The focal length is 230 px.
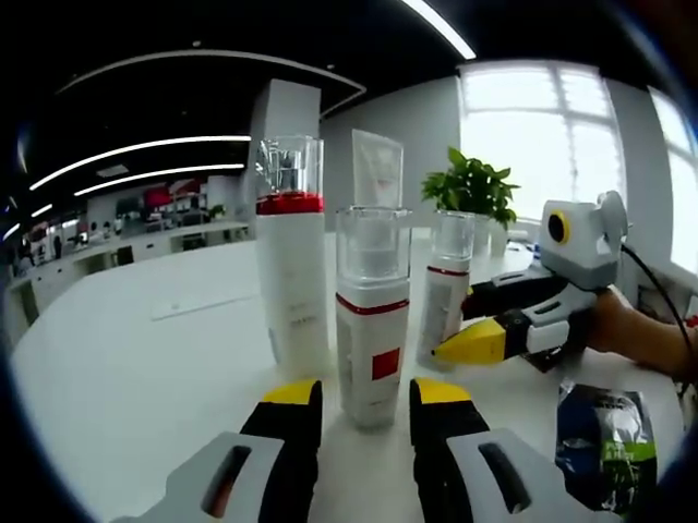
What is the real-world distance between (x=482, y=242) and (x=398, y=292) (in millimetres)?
730

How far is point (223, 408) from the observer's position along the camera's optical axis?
4.61 inches

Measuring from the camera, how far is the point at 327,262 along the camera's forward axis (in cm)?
50.9

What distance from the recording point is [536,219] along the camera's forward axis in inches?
63.53

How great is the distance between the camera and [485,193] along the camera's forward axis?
0.68 m

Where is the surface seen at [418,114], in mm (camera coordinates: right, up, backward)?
(693, 1899, -2196)

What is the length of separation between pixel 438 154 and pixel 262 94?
2.38 meters

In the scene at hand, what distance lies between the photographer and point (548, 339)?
112mm

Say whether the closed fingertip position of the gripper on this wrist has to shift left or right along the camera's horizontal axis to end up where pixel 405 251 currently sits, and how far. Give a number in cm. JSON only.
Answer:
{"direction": "right", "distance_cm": 2.1}

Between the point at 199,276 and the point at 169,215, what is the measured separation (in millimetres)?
3992

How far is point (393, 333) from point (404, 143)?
2.91m

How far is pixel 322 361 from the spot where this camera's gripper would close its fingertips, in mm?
47

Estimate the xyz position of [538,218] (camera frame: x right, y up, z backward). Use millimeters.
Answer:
(1621, 516, -1594)

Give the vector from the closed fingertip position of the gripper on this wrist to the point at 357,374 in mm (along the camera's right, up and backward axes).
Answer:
(1, 4, 23)

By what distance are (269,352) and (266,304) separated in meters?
0.07

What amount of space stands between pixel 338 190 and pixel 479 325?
357.4 centimetres

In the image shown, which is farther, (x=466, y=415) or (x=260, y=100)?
(x=260, y=100)

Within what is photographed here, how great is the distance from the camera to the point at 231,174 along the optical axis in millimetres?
4021

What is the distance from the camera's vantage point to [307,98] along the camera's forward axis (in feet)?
7.46

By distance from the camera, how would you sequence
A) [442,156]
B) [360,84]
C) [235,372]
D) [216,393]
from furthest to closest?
[360,84]
[442,156]
[235,372]
[216,393]

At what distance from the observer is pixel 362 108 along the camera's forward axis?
275.6 centimetres

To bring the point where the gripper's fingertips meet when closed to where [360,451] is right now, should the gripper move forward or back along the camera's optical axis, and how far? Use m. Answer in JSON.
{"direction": "back", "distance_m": 0.025}

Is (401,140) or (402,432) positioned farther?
(401,140)

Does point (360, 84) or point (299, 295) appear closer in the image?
point (299, 295)

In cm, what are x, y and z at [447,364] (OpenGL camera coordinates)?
(7.3, -7.4, -17.1)

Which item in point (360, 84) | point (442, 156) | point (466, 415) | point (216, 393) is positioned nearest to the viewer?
point (466, 415)

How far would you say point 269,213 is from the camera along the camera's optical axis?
12.4cm
